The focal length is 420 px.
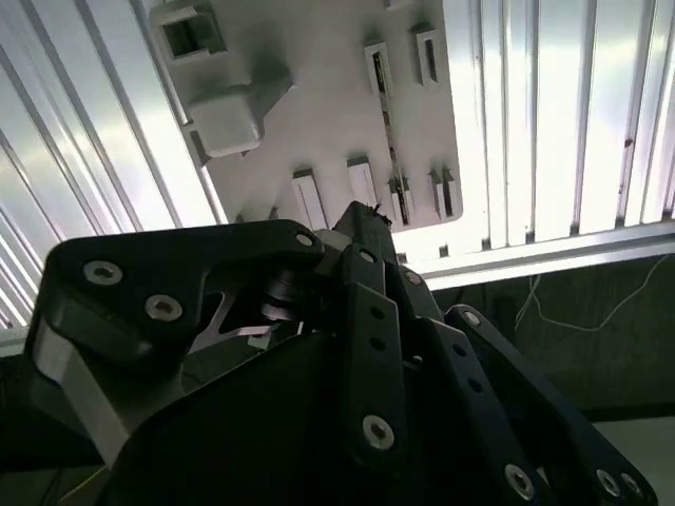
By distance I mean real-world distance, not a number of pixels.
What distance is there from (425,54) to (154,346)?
0.280 meters

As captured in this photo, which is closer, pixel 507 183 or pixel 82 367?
pixel 82 367

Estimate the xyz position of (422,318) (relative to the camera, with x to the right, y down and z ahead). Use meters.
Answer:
(0.022, 0.017, 0.104)

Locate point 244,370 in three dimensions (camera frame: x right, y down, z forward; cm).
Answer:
(-1.6, 2.1, 7.3)

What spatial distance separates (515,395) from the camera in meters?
0.101

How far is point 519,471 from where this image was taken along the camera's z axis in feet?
0.219

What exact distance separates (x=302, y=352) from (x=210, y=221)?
1.080 feet

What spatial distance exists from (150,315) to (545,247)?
39.4 cm

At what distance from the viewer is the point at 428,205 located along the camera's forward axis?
36.4 cm

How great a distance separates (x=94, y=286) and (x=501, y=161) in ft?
1.135

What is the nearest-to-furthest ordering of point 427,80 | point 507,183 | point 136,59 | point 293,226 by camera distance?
point 293,226 → point 427,80 → point 136,59 → point 507,183

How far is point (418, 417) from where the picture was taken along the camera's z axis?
8.3 cm

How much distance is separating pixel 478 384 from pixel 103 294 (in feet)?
0.236

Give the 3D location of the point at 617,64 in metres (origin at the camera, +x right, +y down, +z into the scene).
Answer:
(0.213, -0.140, 0.312)

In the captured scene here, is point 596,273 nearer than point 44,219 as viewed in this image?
No

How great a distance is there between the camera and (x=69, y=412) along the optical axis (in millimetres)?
79

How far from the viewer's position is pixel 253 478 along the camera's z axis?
0.057 m

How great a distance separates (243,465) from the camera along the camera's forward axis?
0.189 feet

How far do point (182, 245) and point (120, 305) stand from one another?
0.022 metres

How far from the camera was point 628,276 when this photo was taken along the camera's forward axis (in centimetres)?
135.3

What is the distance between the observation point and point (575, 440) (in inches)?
3.35

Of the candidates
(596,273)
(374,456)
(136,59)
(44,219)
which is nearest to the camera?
(374,456)
